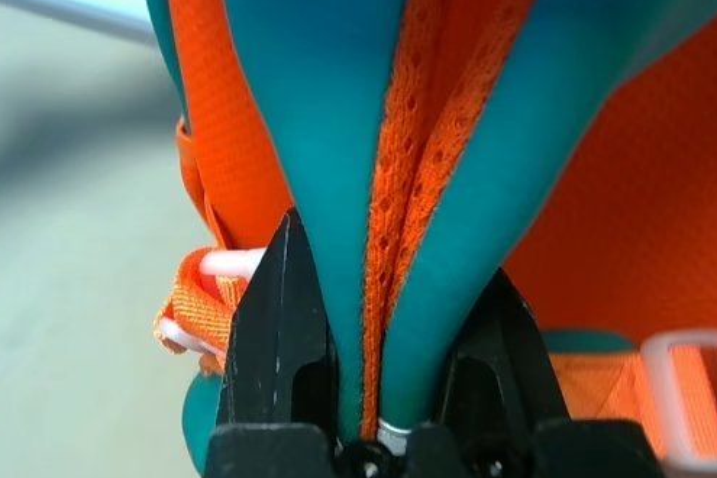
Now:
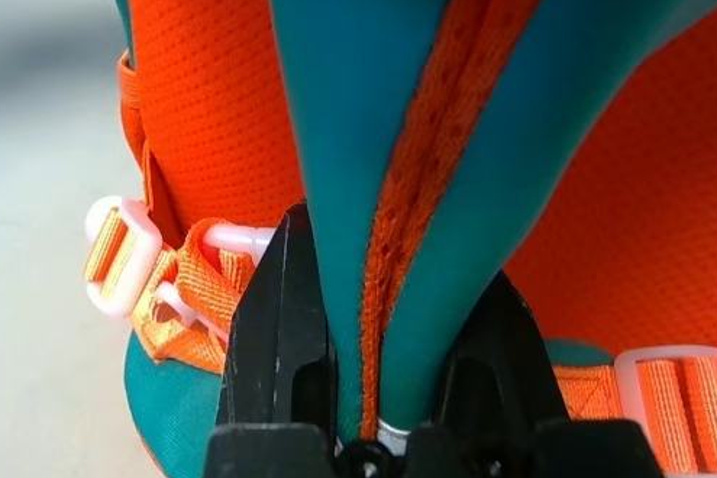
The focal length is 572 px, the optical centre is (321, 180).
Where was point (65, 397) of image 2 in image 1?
[145, 437]
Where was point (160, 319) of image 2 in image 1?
hidden
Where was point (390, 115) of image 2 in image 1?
moved
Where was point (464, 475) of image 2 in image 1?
on the gripper
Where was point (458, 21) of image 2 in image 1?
on the gripper
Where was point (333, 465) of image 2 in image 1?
on the gripper
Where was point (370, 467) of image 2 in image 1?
on the gripper
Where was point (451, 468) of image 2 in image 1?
on the gripper
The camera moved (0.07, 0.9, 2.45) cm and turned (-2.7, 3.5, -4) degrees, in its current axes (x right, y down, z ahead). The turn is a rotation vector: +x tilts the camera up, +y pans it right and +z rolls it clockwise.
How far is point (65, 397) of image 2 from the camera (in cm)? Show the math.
Same point in image 1: (145, 437)
Lens distortion: small
With the camera's turn undone = (145, 437) rotated by (2.7, -3.5, 4) degrees = (93, 396)
Disparity in x = 93 - 65 = 28 px
Pixels from centre = 93 - 321 = -228 px
Depth = (focal length × move right - pixels from centre × move ahead) / disparity = (572 × 0.07 - (-228) × 2.45) / 28 = (40.04 - (-558.6)) / 28 = 598.64 / 28 = 21.4 cm
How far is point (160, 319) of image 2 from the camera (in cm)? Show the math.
Same point in image 1: hidden, so can't triangulate
Depth ≈ 14.3 cm
